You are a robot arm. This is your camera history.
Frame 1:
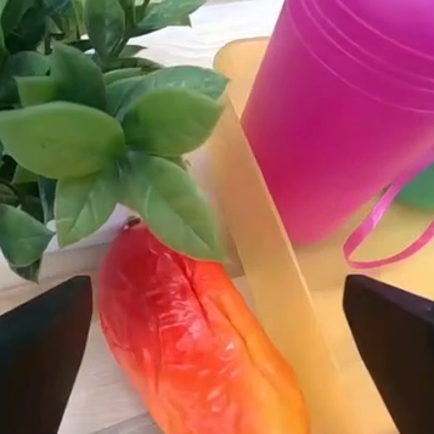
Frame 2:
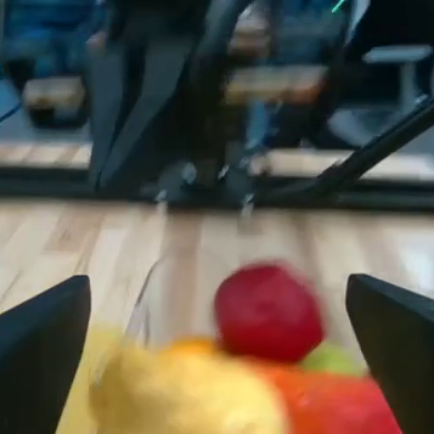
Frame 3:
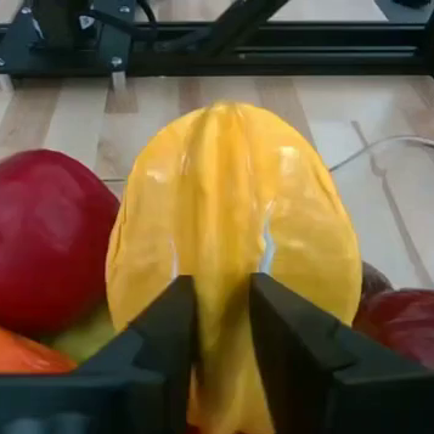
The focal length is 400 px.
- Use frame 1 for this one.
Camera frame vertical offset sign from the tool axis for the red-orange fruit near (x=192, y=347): down
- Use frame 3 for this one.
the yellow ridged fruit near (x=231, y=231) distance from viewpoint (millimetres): 98
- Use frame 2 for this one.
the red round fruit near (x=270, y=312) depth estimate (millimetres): 211
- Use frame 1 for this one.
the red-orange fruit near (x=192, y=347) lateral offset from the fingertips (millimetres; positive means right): -9
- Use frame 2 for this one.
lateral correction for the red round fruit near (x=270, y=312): right
